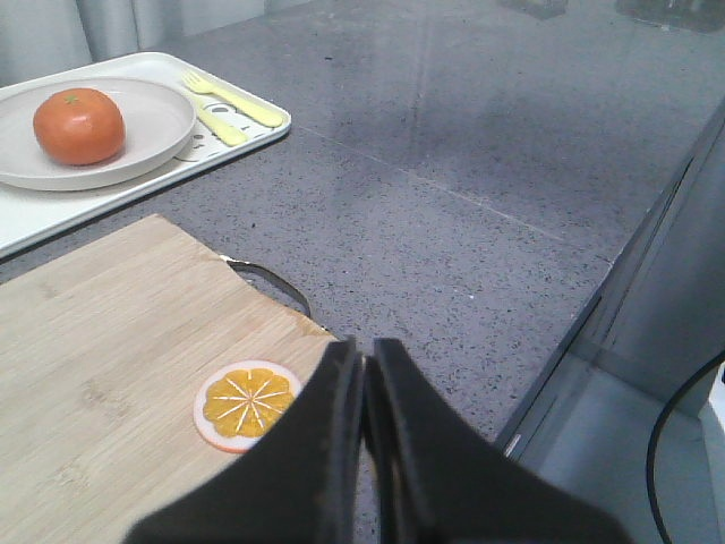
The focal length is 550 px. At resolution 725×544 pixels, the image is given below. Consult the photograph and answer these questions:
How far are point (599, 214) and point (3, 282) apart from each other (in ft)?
1.543

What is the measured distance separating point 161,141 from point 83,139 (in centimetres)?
8.8

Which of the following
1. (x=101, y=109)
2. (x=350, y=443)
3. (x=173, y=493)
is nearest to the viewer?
(x=350, y=443)

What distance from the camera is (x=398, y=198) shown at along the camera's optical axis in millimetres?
493

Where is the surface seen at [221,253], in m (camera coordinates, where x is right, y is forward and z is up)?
(-0.108, 0.424, -0.005)

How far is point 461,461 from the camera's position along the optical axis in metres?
0.073

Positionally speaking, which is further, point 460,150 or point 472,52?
point 472,52

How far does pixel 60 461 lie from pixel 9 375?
0.227 feet

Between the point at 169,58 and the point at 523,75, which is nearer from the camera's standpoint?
the point at 169,58

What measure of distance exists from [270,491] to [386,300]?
1.077ft

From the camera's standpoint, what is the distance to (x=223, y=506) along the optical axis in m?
0.062

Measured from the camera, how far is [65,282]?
0.370m

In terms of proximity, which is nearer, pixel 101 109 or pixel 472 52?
pixel 101 109

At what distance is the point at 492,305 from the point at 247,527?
352mm

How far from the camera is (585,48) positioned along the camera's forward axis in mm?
830

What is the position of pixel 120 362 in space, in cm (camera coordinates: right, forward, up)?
(-14.0, 32.3, -6.7)

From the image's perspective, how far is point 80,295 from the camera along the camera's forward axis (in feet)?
1.188

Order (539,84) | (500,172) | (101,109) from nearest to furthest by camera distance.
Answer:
(101,109) < (500,172) < (539,84)

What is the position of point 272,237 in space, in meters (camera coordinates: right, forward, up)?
(-0.073, 0.442, 0.008)

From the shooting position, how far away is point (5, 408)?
0.297 m

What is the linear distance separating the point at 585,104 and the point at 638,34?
32.8 centimetres

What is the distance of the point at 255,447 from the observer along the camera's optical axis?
7.7 centimetres

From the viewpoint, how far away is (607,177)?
54.0 centimetres
